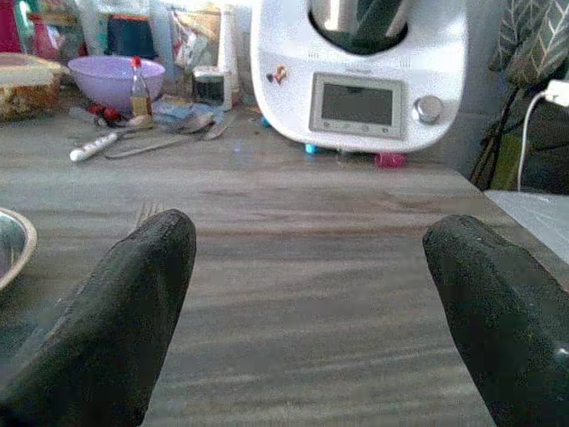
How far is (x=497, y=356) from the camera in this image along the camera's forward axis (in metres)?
0.070

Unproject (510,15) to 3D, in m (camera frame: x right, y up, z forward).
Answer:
(0.389, 0.341, 0.622)

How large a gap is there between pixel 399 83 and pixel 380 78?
0.085ft

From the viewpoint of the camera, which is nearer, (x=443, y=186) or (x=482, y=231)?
(x=482, y=231)

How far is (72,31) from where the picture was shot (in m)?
0.626

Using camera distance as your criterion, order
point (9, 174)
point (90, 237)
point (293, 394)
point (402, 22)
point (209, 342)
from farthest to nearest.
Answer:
1. point (402, 22)
2. point (9, 174)
3. point (90, 237)
4. point (209, 342)
5. point (293, 394)

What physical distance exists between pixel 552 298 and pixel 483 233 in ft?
0.080

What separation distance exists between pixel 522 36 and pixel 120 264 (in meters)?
0.746

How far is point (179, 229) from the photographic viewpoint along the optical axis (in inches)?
3.56

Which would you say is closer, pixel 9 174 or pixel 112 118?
pixel 9 174

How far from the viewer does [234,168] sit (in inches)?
16.27

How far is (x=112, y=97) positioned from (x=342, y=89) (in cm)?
33.1

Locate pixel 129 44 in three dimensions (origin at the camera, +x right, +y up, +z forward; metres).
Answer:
(-0.274, 0.297, 0.631)

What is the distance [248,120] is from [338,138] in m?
0.189

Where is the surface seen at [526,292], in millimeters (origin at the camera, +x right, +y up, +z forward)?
(43, -14, 65)

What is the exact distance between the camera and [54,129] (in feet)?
1.534

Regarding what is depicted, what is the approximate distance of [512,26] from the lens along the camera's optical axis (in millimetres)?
617

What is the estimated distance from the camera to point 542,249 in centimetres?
32.7

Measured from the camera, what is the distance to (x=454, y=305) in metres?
0.086

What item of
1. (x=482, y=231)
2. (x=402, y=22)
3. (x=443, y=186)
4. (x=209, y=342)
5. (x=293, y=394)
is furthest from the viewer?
(x=402, y=22)

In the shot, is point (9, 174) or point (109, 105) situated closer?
point (9, 174)

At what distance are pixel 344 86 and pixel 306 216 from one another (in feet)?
0.768

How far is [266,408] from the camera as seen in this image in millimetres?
168
